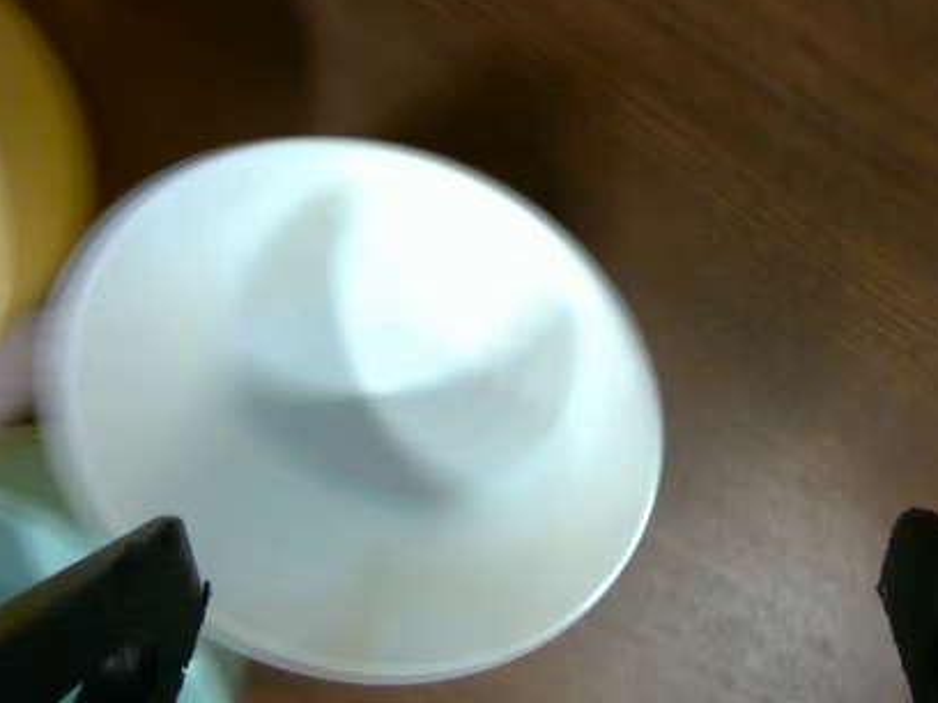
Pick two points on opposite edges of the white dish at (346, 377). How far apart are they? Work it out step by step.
Actual span ≈ 11.8 cm
Opposite edges: (133, 195), (578, 614)
Apparent span = √((578 - 133)² + (614 - 195)²) = 611 px
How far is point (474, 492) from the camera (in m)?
0.196
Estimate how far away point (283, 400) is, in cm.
19.7
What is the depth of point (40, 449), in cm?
18.6
